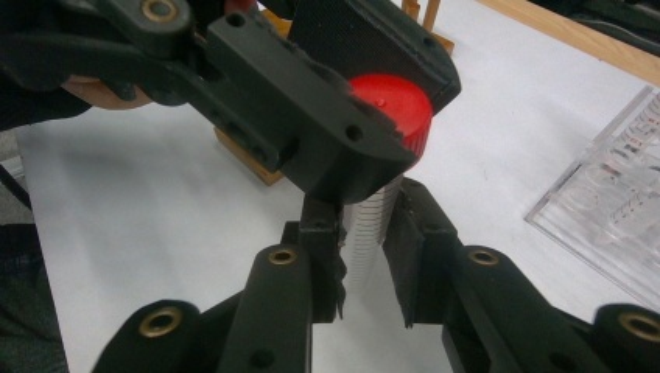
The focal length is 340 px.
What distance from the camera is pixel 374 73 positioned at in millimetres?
76

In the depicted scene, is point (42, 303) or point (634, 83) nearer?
point (42, 303)

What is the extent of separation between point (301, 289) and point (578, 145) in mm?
301

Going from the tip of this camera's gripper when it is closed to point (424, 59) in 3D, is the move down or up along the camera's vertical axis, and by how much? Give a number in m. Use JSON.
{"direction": "up", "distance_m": 0.033}

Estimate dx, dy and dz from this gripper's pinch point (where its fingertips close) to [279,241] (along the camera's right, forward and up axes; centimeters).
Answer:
(-4.1, 10.9, -3.0)

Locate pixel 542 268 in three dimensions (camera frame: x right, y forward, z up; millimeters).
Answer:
(134, 211, -52)

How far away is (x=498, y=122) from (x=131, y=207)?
0.298 meters

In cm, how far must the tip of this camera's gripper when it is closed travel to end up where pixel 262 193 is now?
14.4

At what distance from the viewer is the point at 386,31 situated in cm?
7.0

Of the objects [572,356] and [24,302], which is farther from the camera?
[24,302]

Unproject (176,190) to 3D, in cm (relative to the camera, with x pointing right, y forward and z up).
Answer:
(-11.1, 24.6, -0.3)

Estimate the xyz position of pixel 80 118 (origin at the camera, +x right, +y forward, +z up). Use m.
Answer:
(-0.215, 0.290, 0.058)

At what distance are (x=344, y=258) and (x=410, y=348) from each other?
4.29 inches

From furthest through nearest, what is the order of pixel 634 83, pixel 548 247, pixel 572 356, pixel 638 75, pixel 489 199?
pixel 638 75 → pixel 634 83 → pixel 489 199 → pixel 548 247 → pixel 572 356

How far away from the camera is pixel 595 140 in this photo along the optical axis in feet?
0.583

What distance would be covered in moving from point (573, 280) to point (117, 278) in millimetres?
278

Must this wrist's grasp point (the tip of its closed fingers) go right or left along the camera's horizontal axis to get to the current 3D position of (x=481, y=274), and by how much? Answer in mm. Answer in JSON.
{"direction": "right", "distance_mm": 21}

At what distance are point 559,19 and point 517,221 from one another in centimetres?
35.7

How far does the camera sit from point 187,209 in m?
0.236

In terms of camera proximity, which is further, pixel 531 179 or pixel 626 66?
pixel 626 66

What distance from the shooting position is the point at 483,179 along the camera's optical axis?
0.830 ft

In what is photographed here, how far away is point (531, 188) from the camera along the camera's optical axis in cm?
24.8

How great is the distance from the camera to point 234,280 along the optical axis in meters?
0.205

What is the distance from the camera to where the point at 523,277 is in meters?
0.065

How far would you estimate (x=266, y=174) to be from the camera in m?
0.240

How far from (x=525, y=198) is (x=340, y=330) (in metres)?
0.162

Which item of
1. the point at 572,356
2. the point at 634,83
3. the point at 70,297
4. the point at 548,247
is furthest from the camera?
the point at 634,83
